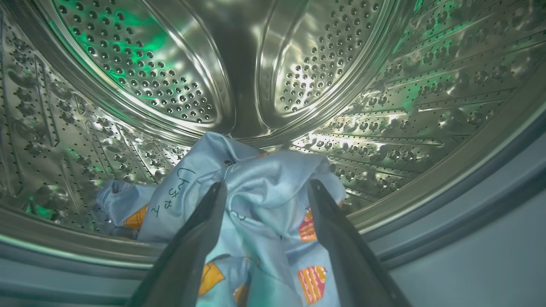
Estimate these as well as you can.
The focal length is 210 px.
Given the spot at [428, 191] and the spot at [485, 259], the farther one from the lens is the spot at [428, 191].
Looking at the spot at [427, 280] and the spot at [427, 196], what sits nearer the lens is the spot at [427, 280].
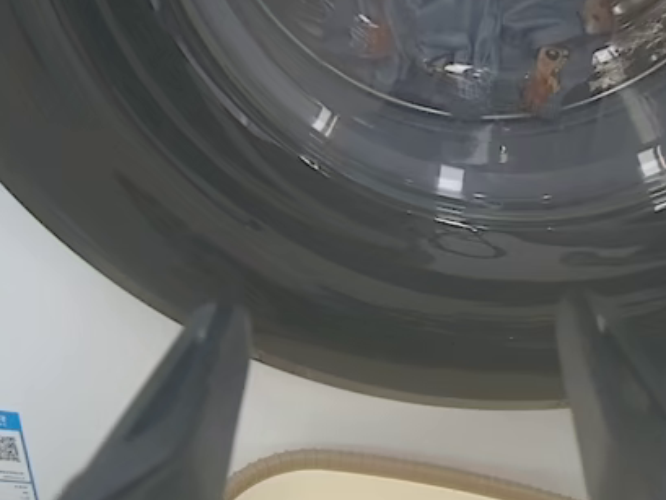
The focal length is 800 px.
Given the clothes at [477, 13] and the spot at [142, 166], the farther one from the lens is the clothes at [477, 13].
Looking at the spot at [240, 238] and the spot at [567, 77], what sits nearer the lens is the spot at [240, 238].
